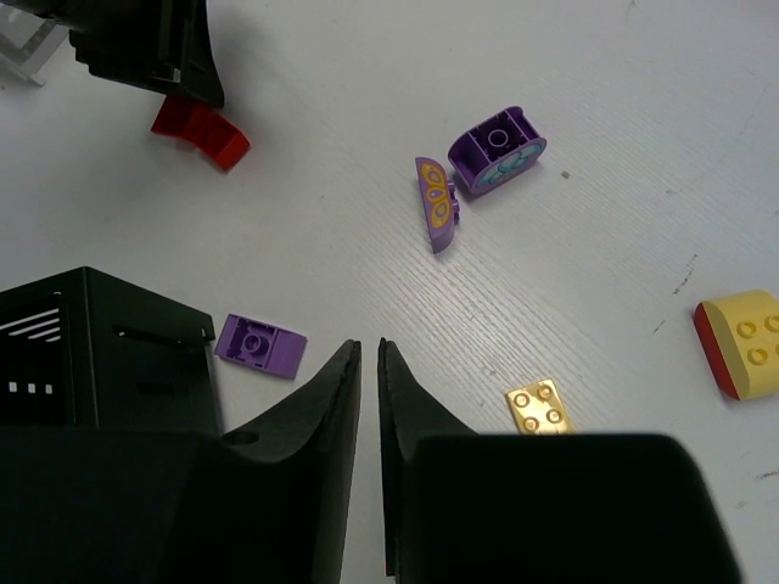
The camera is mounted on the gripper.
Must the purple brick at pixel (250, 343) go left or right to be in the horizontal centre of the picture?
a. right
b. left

a.

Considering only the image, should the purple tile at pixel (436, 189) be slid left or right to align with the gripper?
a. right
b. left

b.

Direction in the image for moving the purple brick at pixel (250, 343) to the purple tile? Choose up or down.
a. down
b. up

b.

